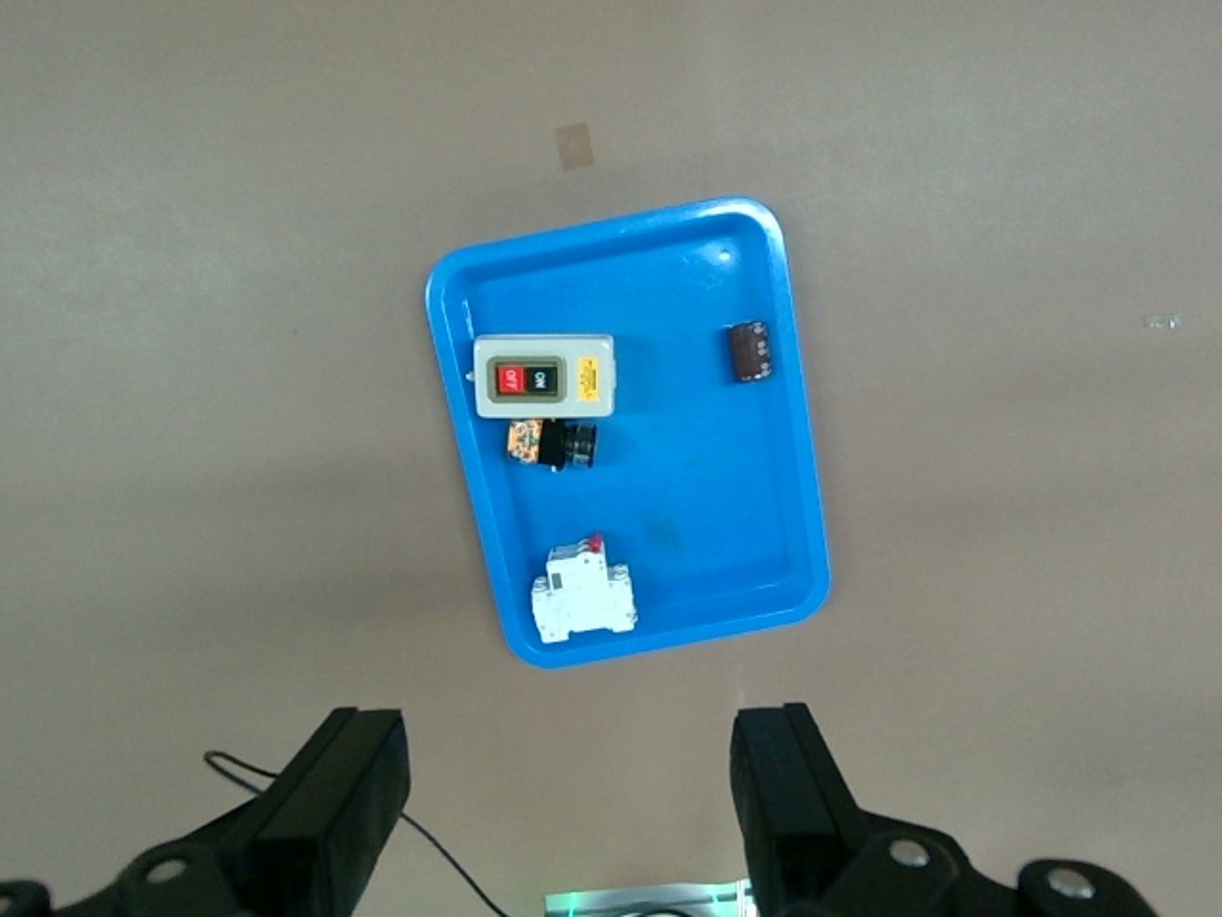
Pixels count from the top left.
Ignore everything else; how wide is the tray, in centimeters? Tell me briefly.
The span of the tray from edge to edge is 26.5 cm.
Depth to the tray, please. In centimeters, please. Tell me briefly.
The distance between the lens and the tray is 60.5 cm.
